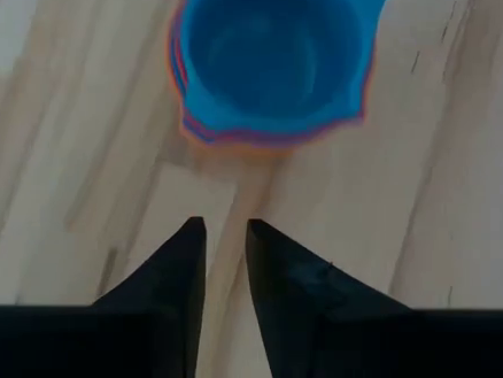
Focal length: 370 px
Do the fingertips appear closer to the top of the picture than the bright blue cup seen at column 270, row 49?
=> No.
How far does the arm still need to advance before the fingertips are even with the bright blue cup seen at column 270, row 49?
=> The approach-axis offset between the TCP and the bright blue cup seen at column 270, row 49 is 83 mm.
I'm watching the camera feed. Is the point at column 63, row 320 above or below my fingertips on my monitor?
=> In the image, the point at column 63, row 320 is below the fingertips.
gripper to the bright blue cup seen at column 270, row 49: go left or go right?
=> Relative to the end effector, the bright blue cup seen at column 270, row 49 falls on the right.
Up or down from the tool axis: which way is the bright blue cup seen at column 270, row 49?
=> For pointing at the bright blue cup seen at column 270, row 49, the required vertical shift in gripper coordinates is up.
